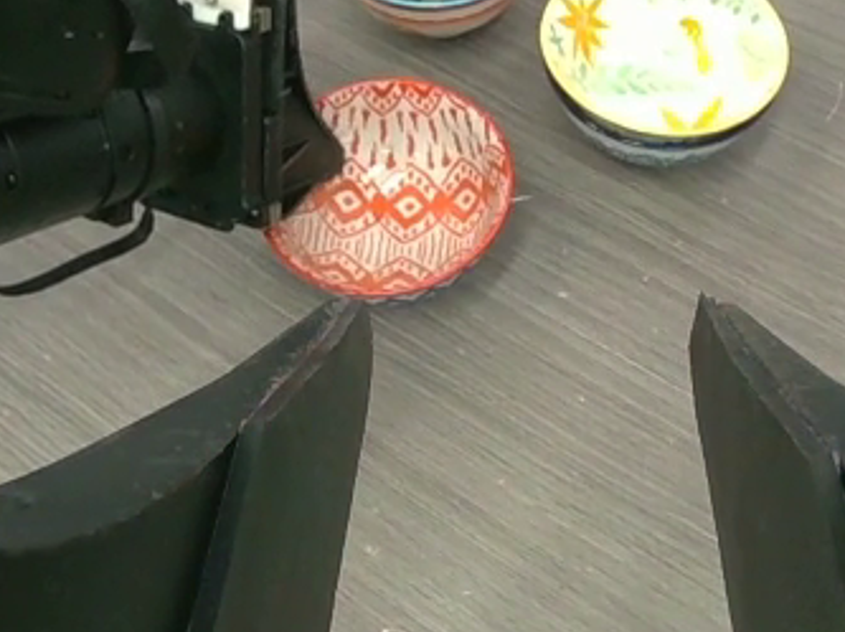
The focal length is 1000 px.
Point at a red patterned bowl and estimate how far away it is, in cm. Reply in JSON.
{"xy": [417, 204], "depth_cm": 48.7}
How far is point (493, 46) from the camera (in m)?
0.572
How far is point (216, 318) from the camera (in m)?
0.482
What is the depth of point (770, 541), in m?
0.100
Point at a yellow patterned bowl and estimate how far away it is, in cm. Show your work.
Position in the image: (661, 41)
Opposite edges: (541, 45), (787, 45)
Apparent size = 787 - 541 = 246 px
Physical size ≈ 12.1 cm
Distance = focal length × physical size / apparent size = 1000 × 12.1 / 246 = 49.2 cm
